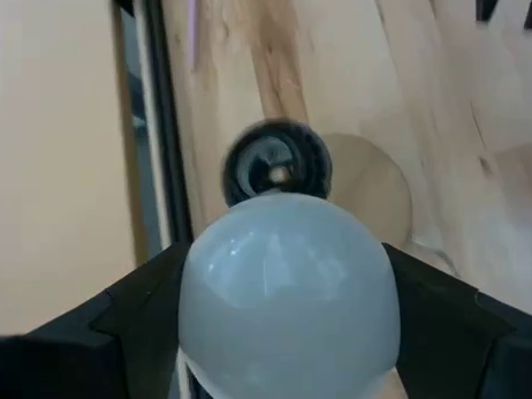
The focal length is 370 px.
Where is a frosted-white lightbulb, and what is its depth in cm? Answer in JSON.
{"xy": [283, 290], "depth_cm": 7.9}
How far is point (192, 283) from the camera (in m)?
0.087
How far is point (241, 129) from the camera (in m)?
0.404
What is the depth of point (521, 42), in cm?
31.6
